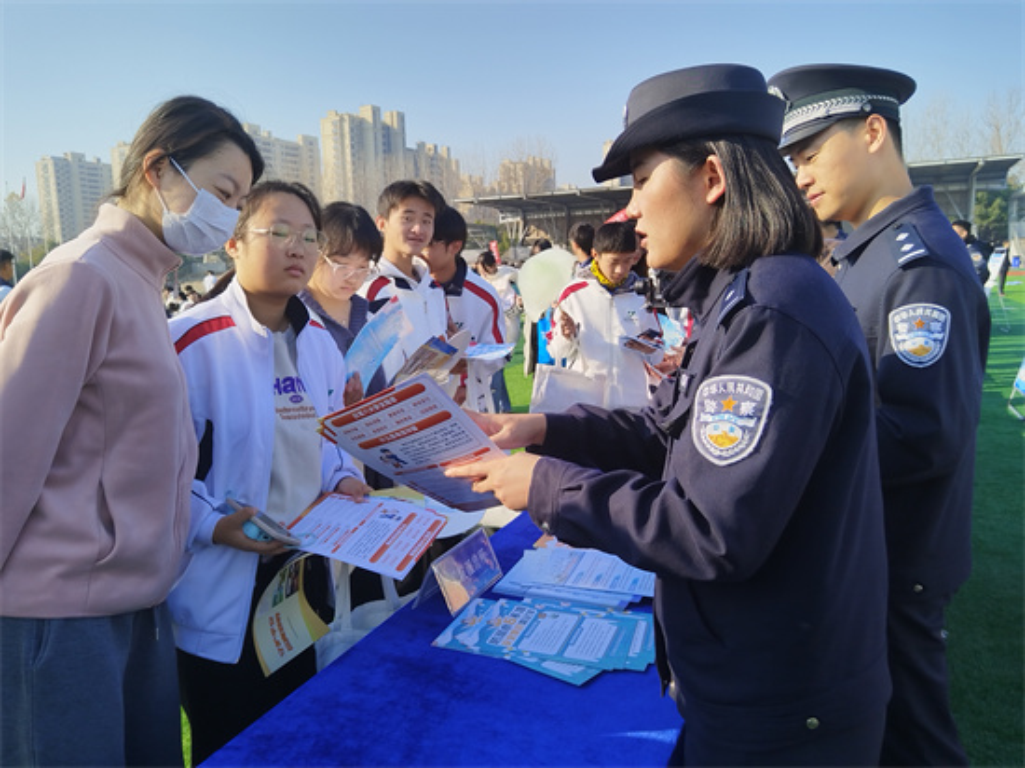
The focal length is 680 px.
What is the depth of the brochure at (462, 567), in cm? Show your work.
Endpoints: (440, 591), (494, 551)
Actual size ≈ 20.1 cm
Size in the image = sqrt((494 - 440)^2 + (591 - 551)^2) = 67 px
Distance = focal length * actual size / size in the image = 680 * 20.1 / 67 = 204.0 cm
